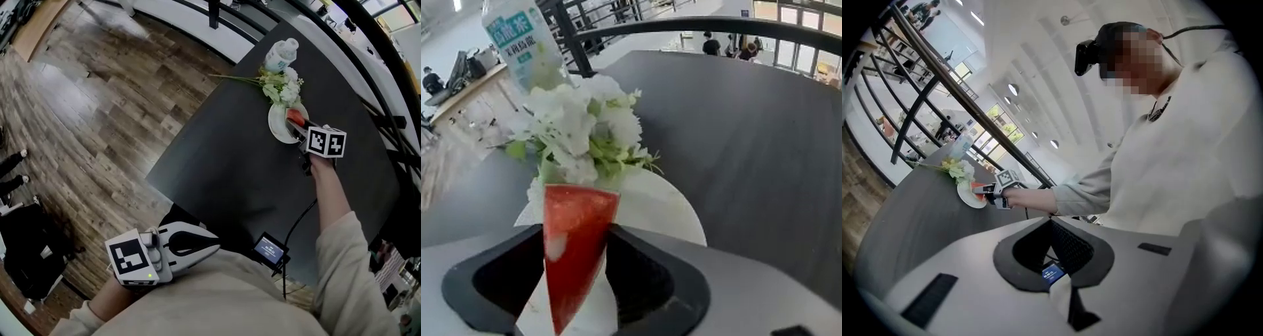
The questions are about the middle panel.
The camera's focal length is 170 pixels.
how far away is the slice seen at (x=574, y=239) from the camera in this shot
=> roughly 0.083 m
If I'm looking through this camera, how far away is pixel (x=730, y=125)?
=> roughly 0.170 m
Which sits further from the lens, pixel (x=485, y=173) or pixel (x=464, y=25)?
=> pixel (x=464, y=25)
